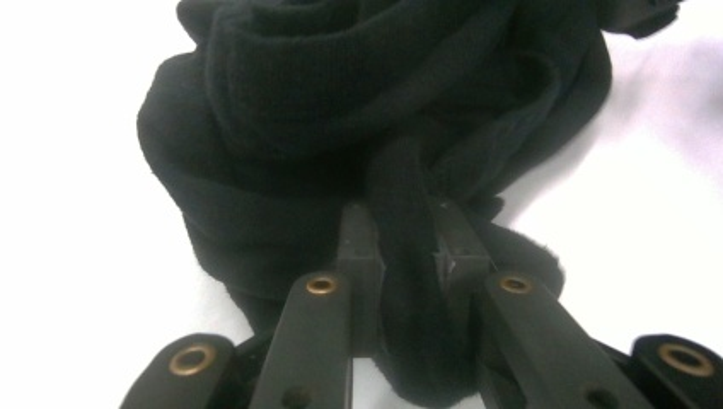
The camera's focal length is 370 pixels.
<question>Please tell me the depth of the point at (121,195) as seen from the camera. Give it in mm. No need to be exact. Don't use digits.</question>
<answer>One hundred seventy millimetres.</answer>
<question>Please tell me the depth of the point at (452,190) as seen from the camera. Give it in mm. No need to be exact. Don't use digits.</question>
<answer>One hundred fourteen millimetres.</answer>
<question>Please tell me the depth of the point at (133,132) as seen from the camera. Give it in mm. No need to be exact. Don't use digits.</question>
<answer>One hundred ninety-one millimetres.</answer>
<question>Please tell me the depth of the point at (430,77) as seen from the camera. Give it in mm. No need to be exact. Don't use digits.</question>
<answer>Ninety millimetres.</answer>
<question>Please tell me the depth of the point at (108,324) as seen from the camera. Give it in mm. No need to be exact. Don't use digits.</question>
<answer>One hundred thirty-eight millimetres.</answer>
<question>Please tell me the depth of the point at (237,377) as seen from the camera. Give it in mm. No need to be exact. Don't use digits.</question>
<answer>Sixty millimetres.</answer>
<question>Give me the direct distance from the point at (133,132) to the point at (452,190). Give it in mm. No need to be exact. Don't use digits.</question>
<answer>One hundred sixty-nine millimetres.</answer>
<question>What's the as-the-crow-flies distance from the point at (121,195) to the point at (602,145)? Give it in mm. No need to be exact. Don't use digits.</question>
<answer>Two hundred forty-four millimetres.</answer>
